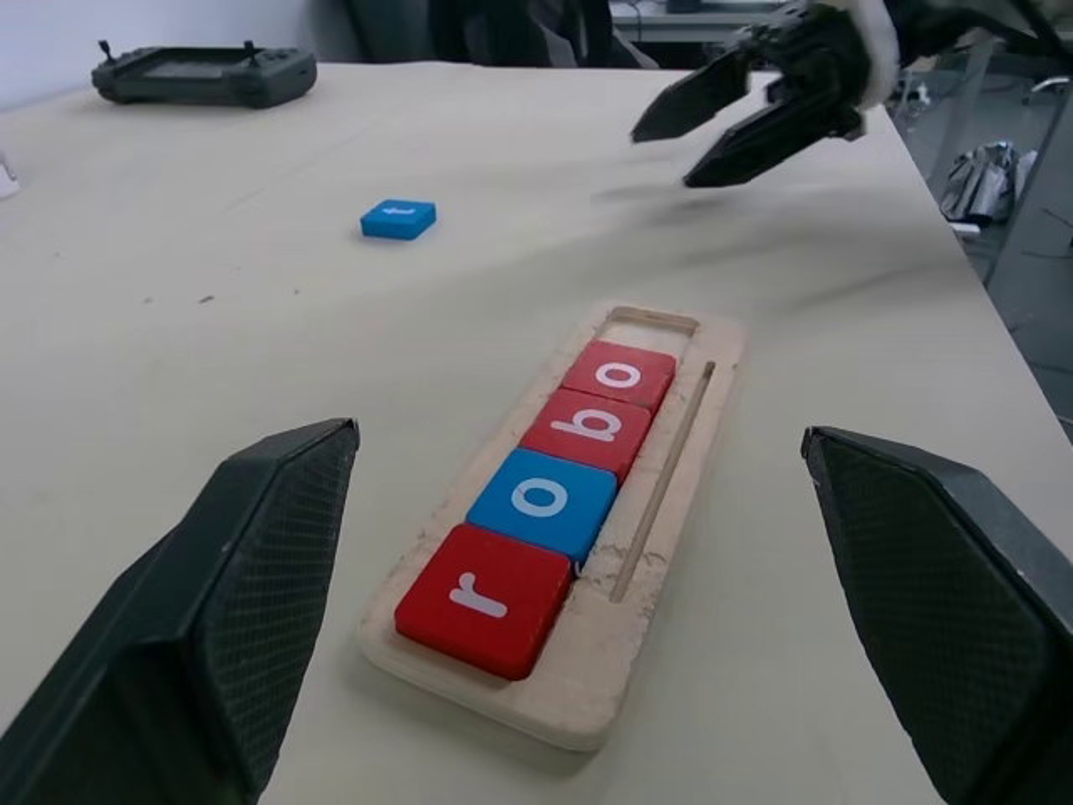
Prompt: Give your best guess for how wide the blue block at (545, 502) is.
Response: Something like 35 mm.

